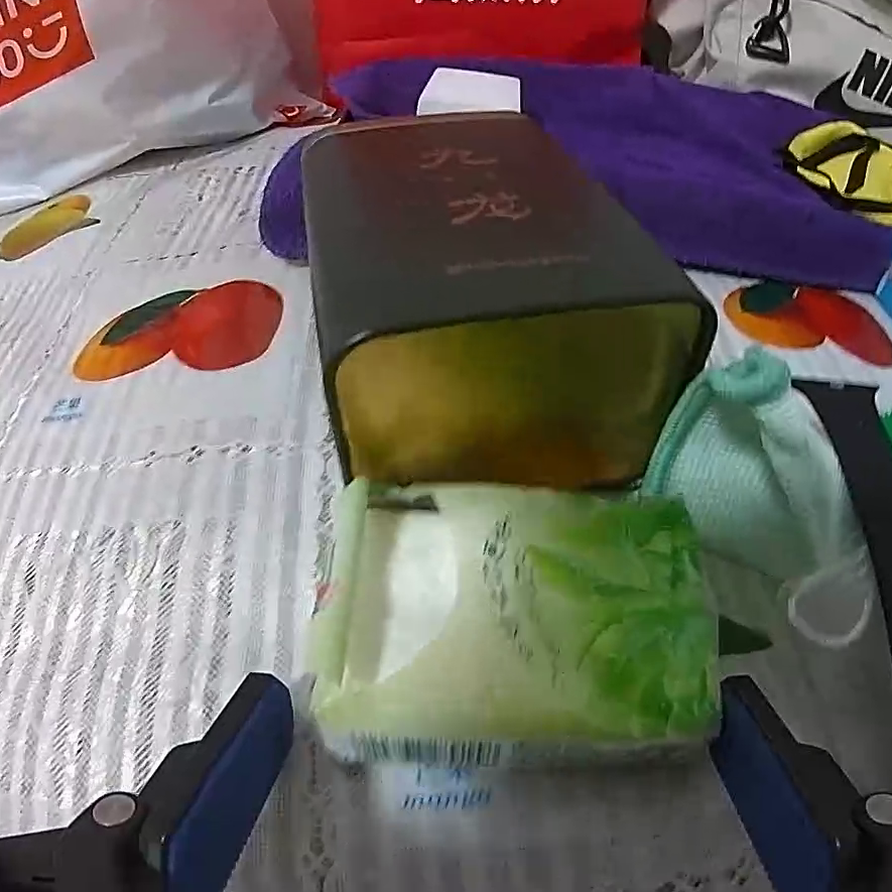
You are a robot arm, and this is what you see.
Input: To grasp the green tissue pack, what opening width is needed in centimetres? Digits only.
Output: 5.2
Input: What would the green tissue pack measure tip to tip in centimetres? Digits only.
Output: 7.3
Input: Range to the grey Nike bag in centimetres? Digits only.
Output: 30.9
